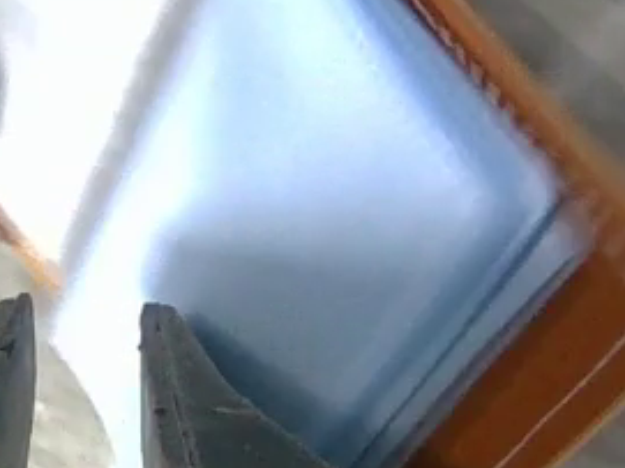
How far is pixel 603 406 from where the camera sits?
0.13 meters

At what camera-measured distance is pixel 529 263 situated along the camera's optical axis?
128 mm

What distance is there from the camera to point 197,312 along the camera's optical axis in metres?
0.16

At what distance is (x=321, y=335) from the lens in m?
0.15

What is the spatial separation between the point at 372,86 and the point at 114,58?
0.05 m

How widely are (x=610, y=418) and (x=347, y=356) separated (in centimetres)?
3.4

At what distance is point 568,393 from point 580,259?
1.8cm

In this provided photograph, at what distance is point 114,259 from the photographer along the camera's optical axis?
0.568ft

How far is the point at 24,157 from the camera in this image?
184mm

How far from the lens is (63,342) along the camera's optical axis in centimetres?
19.5

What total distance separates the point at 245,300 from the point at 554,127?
53 millimetres

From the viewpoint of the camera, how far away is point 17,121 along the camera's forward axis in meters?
0.18

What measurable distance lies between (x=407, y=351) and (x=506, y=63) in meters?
0.04

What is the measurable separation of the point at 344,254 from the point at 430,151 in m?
0.02

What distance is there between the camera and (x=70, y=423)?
208 mm

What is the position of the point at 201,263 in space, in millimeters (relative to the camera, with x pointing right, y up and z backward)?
(-18, -5, -159)

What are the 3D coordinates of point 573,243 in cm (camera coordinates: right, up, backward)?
(3.0, -0.1, -12.6)

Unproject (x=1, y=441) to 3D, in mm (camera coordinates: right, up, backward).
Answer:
(-34, -23, -105)
